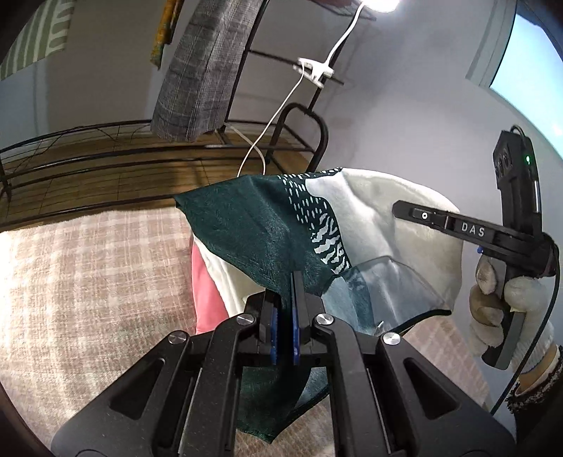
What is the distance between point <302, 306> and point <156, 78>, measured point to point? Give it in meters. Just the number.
1.234
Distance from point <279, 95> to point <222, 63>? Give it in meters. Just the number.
0.983
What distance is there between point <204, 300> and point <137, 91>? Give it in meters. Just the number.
1.162
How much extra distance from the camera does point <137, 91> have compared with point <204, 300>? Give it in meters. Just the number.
0.571
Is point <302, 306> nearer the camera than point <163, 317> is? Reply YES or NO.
YES
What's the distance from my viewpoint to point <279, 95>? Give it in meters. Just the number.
1.227
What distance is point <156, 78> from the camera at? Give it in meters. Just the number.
0.782
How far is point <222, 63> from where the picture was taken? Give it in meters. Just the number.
0.372
